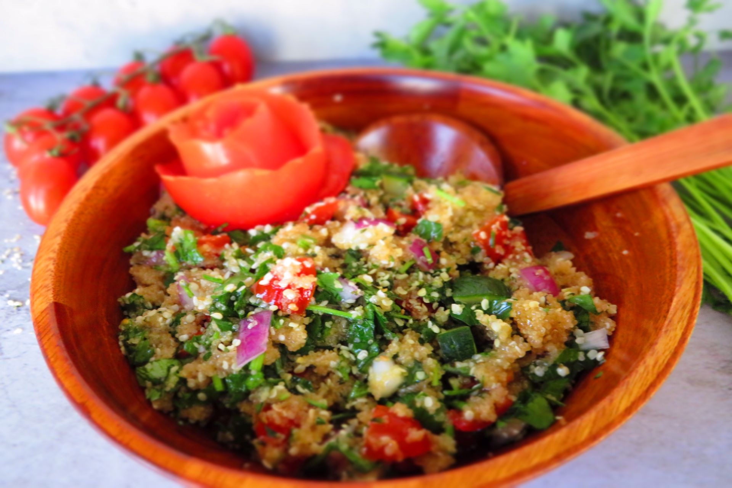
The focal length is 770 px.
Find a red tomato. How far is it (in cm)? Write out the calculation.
Location: (474, 422)
Edges: (452, 424), (512, 404)
Span in the image = sqrt((512 - 452)^2 + (424 - 404)^2) = 63 px
Actual span: about 1.9 cm
Depth = focal length * actual span / span in the image = 770 * 1.9 / 63 = 23.2 cm
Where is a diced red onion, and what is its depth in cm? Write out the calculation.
Location: (252, 336)
Edges: (240, 366), (264, 310)
Span in the image = sqrt((264 - 240)^2 + (366 - 310)^2) = 61 px
Actual span: about 1.9 cm
Depth = focal length * actual span / span in the image = 770 * 1.9 / 61 = 24.0 cm
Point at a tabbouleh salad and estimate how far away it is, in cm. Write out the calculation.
Location: (361, 327)
Edges: (119, 334), (613, 327)
Span in the image = sqrt((613 - 119)^2 + (334 - 327)^2) = 494 px
Actual span: about 15.8 cm
Depth = focal length * actual span / span in the image = 770 * 15.8 / 494 = 24.6 cm
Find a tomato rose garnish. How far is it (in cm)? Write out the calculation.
Location: (253, 160)
Edges: (156, 167), (353, 154)
Span in the image = sqrt((353 - 156)^2 + (167 - 154)^2) = 197 px
Actual span: about 7.5 cm
Depth = focal length * actual span / span in the image = 770 * 7.5 / 197 = 29.3 cm
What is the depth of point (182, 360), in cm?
24.2
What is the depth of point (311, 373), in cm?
24.0
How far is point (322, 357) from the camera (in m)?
0.238
